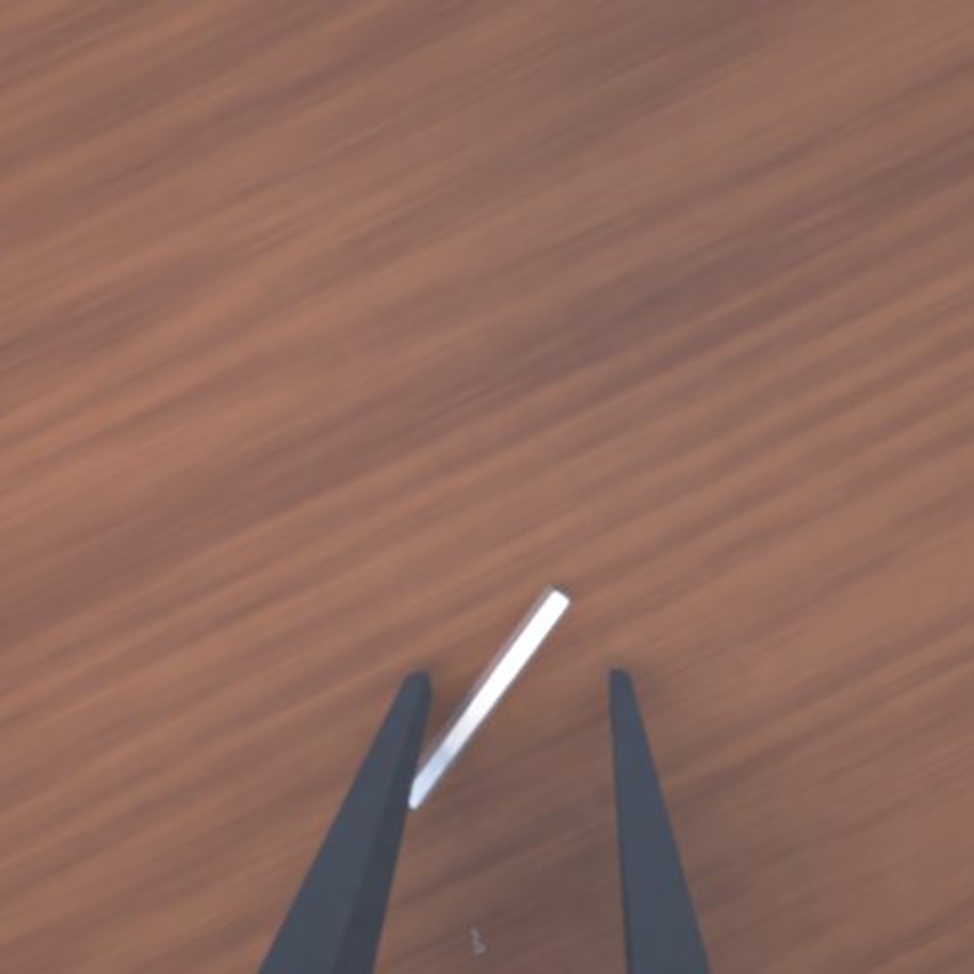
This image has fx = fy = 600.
shift to point the gripper at the driver bit:
left 0.5 cm; down 0.0 cm
end effector line-up move for point column 333, row 386:
left 3.0 cm; up 4.1 cm
point column 333, row 386 along-axis offset from fingertips:
2.2 cm
point column 733, row 260 horizontal offset from tool tip:
right 3.3 cm
tool-frame up/down offset to point column 550, row 165:
up 7.1 cm
jaw tips to point column 733, row 260 forward along the tool axis:
3.4 cm
side offset from the jaws to point column 550, row 165:
right 0.4 cm
